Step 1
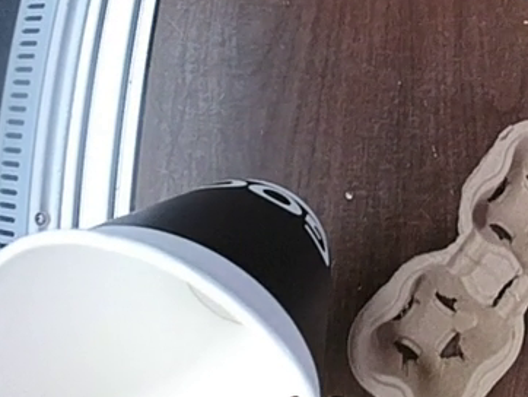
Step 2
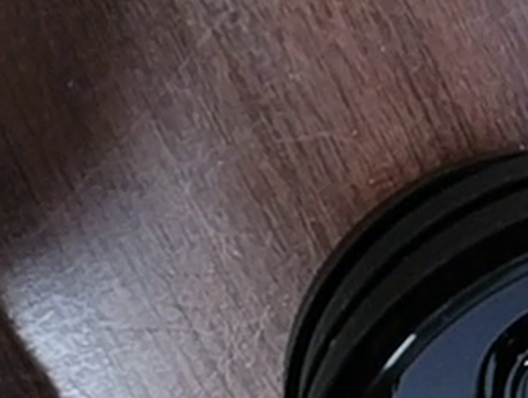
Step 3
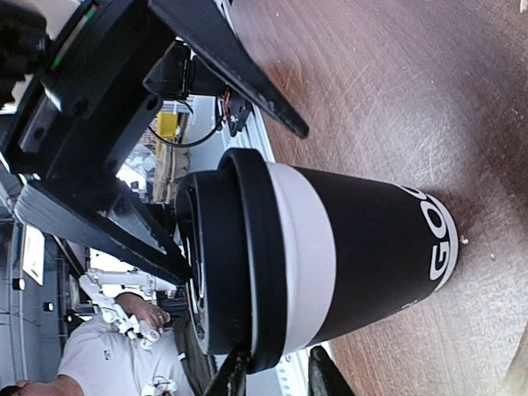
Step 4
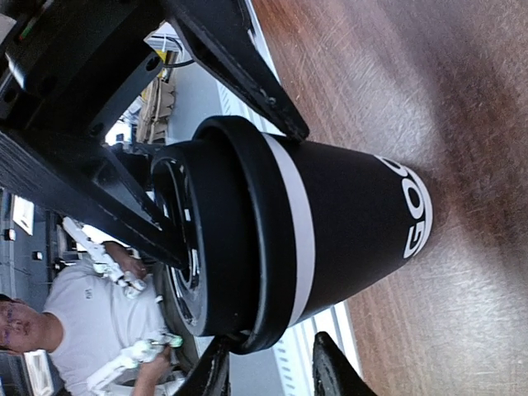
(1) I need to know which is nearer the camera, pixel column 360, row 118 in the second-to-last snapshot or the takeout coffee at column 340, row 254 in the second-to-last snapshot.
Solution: The takeout coffee at column 340, row 254 in the second-to-last snapshot
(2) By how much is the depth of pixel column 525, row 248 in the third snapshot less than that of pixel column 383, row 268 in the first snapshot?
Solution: 242 mm
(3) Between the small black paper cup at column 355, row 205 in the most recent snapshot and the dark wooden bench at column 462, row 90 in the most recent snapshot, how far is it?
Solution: 90 mm
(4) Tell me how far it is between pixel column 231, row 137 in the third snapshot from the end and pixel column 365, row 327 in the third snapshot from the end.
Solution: 60 mm
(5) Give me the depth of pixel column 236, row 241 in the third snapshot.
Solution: 83 mm
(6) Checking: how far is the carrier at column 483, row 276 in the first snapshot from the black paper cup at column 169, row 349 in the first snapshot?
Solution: 214 mm
